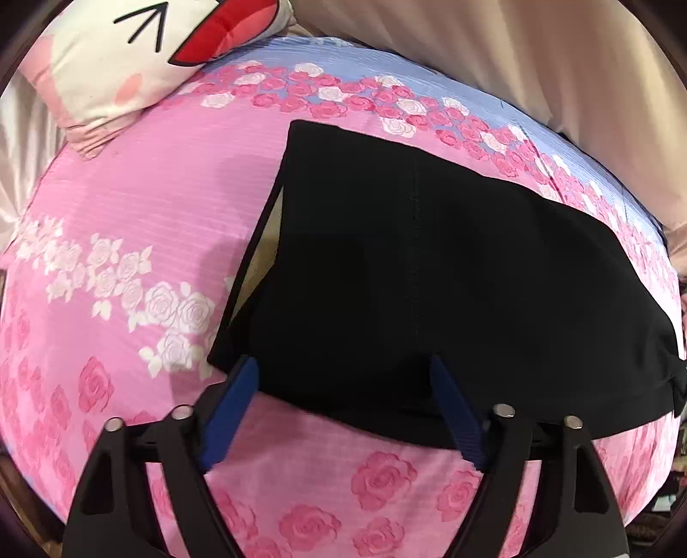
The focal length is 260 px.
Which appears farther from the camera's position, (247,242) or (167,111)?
(167,111)

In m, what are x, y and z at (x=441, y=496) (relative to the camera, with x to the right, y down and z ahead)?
(0.060, 0.128, 0.118)

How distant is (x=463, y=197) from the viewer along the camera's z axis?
0.166 meters

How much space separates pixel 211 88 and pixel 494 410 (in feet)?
1.244

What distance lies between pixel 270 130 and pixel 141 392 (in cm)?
22.7

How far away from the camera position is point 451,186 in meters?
0.168

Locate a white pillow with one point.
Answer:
[107,65]

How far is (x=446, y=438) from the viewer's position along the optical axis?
0.126 metres

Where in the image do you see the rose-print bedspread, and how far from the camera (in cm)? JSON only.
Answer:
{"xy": [129, 206], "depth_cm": 15.4}

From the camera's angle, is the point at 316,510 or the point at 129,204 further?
the point at 129,204

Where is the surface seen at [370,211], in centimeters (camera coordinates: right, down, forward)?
(1.5, -4.6, 15.3)

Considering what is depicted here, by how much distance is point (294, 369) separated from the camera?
12.3cm

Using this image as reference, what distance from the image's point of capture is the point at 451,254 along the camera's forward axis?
6.04 inches

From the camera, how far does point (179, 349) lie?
12.8 centimetres

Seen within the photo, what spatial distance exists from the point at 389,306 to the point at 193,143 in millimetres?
218

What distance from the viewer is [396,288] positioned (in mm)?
140

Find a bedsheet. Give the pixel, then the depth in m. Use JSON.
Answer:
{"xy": [150, 206], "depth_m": 0.157}

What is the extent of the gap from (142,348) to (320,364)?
111 mm

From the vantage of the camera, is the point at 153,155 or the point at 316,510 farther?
the point at 153,155

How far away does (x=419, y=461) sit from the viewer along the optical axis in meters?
0.125
